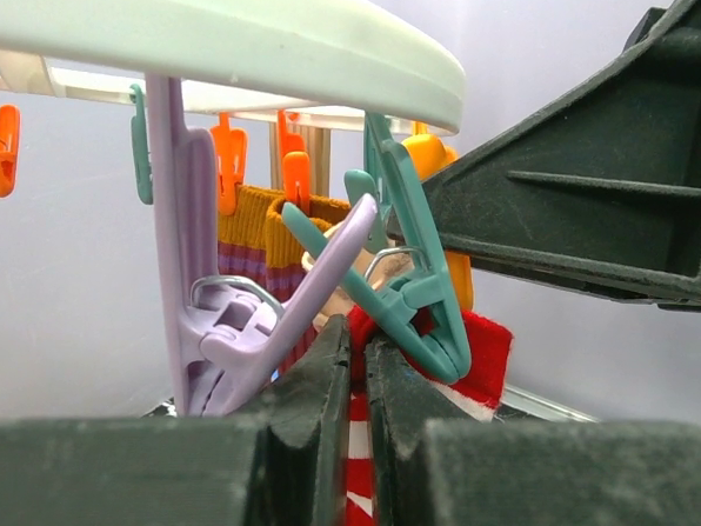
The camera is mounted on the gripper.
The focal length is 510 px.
depth check: the point at (80, 386) vs the point at (578, 240), which is farther
Options: the point at (578, 240) | the point at (80, 386)
-> the point at (80, 386)
depth check: the point at (444, 19) vs the point at (211, 371), which is farther
Options: the point at (444, 19) | the point at (211, 371)
-> the point at (444, 19)
depth check: the point at (217, 286) vs the point at (409, 255), which is farther
Options: the point at (217, 286) | the point at (409, 255)
-> the point at (409, 255)
